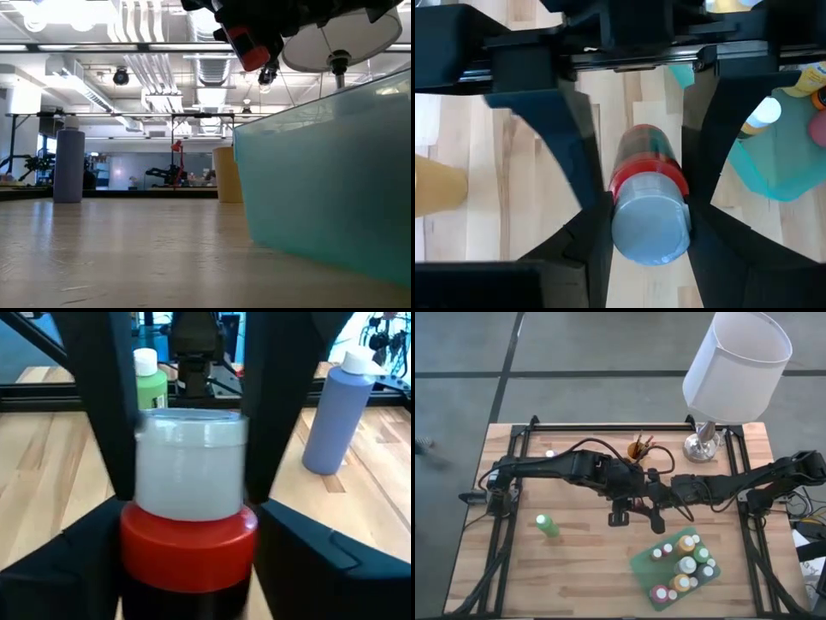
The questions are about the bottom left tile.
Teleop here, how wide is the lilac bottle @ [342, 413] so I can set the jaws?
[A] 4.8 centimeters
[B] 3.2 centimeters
A
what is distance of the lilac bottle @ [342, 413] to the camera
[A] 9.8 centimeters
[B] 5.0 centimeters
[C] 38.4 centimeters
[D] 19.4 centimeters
C
